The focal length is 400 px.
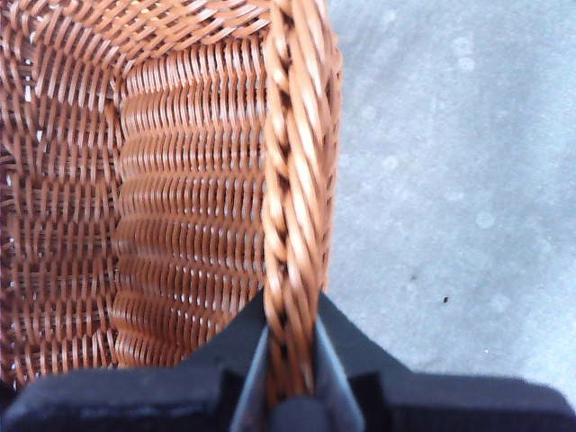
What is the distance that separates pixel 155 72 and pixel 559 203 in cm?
25.3

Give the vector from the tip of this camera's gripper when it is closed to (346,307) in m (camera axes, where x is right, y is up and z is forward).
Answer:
(0.036, -0.037, 0.169)

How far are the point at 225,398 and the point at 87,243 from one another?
19.4 centimetres

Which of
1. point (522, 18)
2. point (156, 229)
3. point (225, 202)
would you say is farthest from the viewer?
point (522, 18)

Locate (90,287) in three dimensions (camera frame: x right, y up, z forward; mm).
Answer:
(-115, -41, 229)

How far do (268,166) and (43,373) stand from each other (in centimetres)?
19.4

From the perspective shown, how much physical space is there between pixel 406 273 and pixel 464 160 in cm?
8.6

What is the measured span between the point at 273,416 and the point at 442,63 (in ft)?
0.898

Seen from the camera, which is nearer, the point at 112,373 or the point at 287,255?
the point at 112,373

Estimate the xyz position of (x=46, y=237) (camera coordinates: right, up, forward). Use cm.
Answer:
(-13.2, -1.2, 21.6)

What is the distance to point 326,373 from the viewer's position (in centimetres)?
9.4

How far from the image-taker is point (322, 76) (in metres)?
0.098

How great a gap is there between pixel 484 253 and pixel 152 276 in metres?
0.206

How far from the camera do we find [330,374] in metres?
0.089

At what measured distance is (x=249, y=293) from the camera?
6.92 inches

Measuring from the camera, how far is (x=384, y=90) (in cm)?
29.6

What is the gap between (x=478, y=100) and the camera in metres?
0.276

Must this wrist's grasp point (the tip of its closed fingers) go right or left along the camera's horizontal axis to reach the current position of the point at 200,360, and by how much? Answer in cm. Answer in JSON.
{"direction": "left", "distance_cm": 2.0}

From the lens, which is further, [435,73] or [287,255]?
[435,73]

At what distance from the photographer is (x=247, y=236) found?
17.8 centimetres

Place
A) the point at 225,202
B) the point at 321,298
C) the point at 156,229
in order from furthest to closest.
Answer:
the point at 156,229
the point at 225,202
the point at 321,298

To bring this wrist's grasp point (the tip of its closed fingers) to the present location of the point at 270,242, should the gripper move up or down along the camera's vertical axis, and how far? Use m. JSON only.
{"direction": "up", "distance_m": 0.023}

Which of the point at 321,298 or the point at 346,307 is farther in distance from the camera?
the point at 346,307

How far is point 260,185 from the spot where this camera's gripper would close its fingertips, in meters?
0.071

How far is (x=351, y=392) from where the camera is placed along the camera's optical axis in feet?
0.249

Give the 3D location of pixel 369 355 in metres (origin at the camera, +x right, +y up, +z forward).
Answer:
(0.016, -0.030, 0.087)

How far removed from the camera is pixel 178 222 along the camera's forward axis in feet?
0.667
